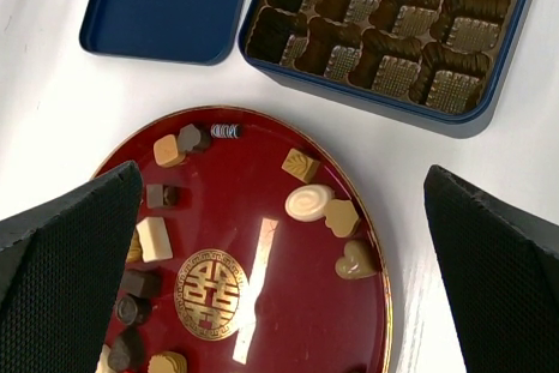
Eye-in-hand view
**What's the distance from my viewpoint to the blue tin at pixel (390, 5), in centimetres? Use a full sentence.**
Along the camera's viewing axis, the blue tin at pixel (390, 5) is 34.3 cm out.

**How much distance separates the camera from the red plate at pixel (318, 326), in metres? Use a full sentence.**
From where the picture was taken, the red plate at pixel (318, 326) is about 0.337 m away.

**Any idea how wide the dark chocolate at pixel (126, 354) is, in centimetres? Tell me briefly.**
The dark chocolate at pixel (126, 354) measures 2.7 cm across.

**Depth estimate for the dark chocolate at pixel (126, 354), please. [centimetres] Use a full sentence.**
The dark chocolate at pixel (126, 354) appears at a camera distance of 38.0 cm.

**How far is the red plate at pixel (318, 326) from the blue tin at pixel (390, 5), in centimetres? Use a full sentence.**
The segment joining the red plate at pixel (318, 326) and the blue tin at pixel (390, 5) has a length of 23.9 cm.

